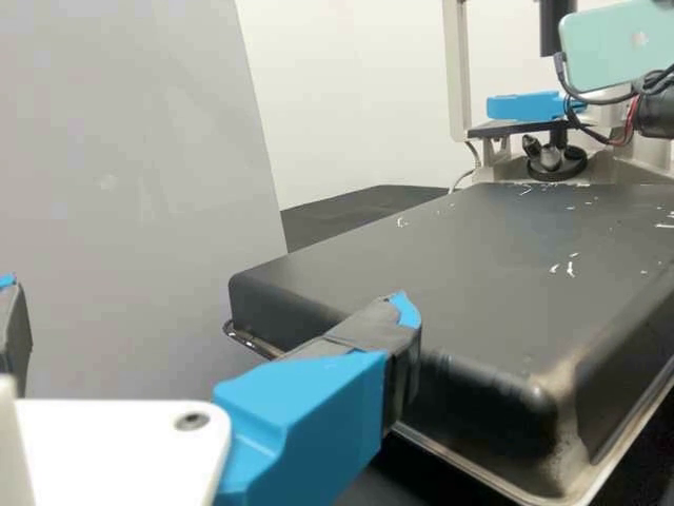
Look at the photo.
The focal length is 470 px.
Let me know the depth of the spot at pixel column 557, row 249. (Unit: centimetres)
About 31.8 centimeters

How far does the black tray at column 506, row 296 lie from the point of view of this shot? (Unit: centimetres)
About 26.2 centimeters

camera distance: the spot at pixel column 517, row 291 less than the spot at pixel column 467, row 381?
No

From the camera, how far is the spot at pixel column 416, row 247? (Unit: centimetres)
About 37.0 centimeters

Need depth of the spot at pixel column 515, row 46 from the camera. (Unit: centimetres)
About 101.3 centimeters

